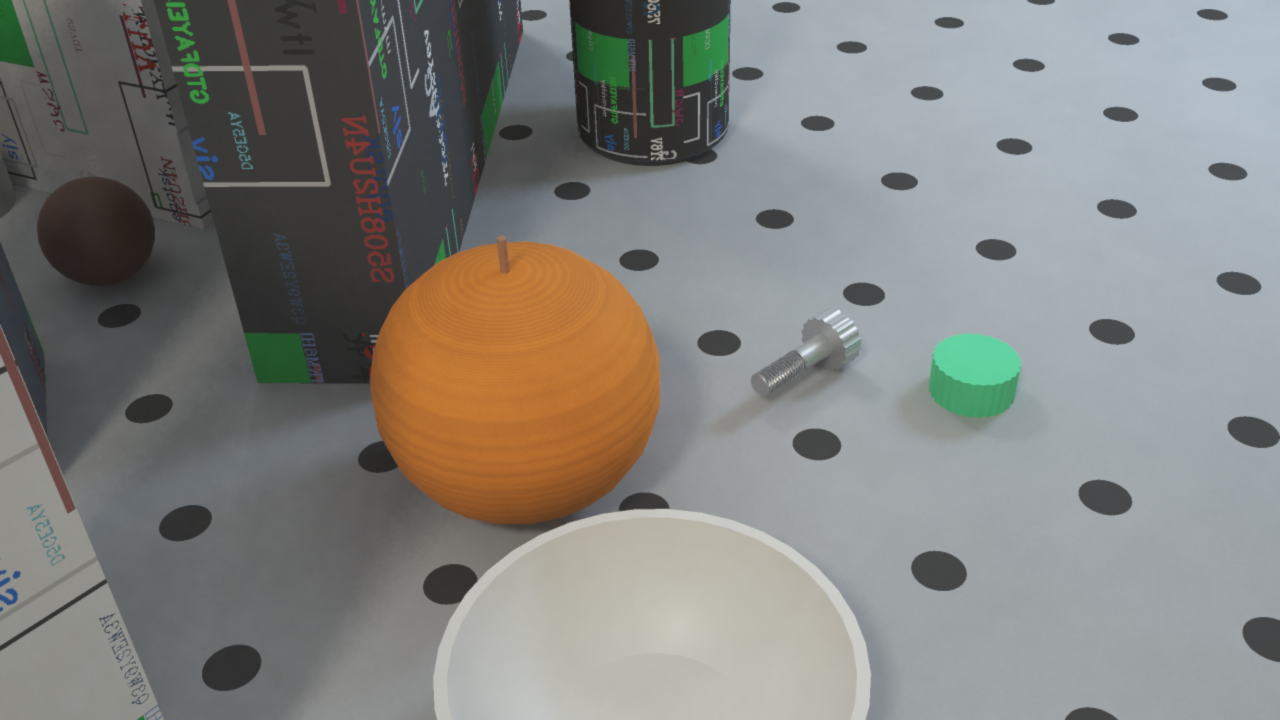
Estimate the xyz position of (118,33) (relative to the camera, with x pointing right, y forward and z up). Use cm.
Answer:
(-18.8, 45.4, 11.8)

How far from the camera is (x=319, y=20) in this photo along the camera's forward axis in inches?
13.35

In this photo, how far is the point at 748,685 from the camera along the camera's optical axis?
1.011 feet

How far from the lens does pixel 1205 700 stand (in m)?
0.31

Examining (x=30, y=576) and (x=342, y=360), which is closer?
(x=30, y=576)

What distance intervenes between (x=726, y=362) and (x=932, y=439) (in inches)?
2.90

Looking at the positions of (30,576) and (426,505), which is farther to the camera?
(426,505)

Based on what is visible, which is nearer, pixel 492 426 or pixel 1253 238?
pixel 492 426

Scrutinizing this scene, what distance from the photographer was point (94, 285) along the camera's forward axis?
18.12 inches

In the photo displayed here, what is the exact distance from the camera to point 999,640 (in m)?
0.32

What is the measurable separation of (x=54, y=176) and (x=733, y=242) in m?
0.28

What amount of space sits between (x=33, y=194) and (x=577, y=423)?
325mm

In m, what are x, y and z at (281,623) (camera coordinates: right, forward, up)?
(-0.096, 0.335, -0.070)

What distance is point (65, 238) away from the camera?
0.44m

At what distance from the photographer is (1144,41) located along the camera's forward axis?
0.62 m

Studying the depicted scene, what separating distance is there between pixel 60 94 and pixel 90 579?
0.32 meters

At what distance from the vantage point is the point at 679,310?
0.45 metres
